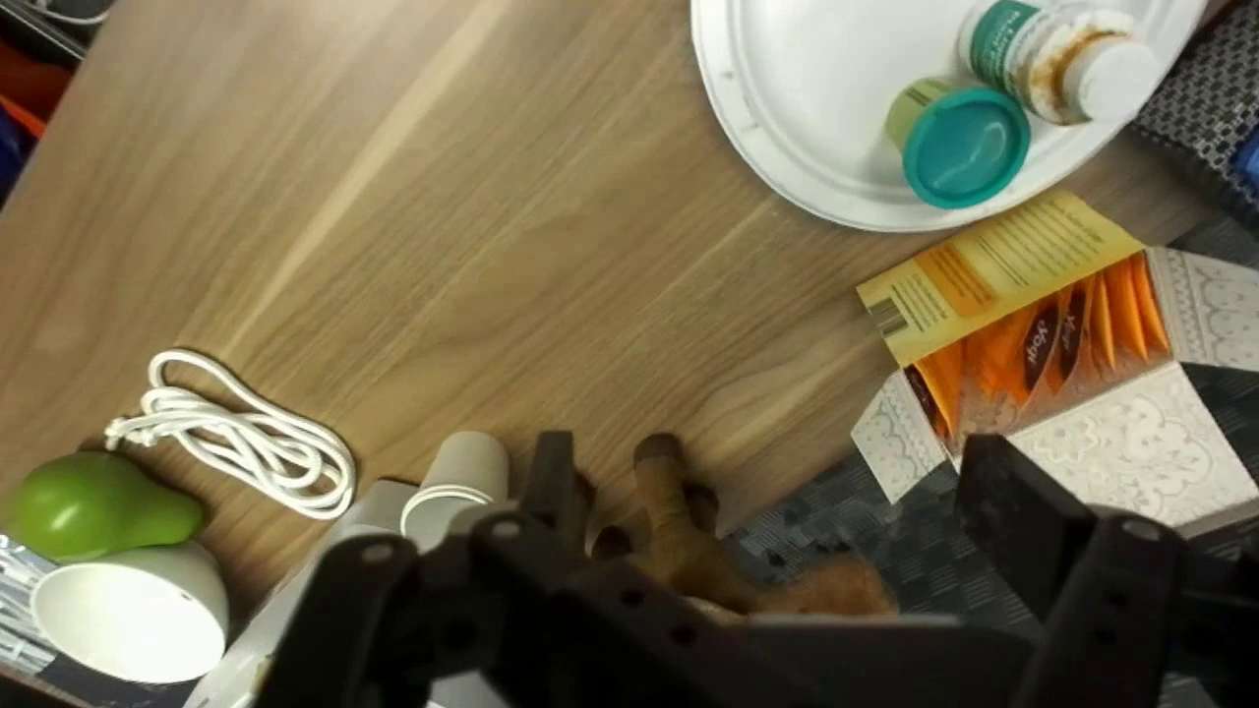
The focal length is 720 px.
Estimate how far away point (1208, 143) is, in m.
0.30
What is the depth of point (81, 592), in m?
0.47
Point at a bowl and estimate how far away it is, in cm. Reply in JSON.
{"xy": [134, 609], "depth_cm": 49.0}
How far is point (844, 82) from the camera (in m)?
0.34
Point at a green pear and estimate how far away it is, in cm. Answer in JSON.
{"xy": [103, 506], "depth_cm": 43.8}
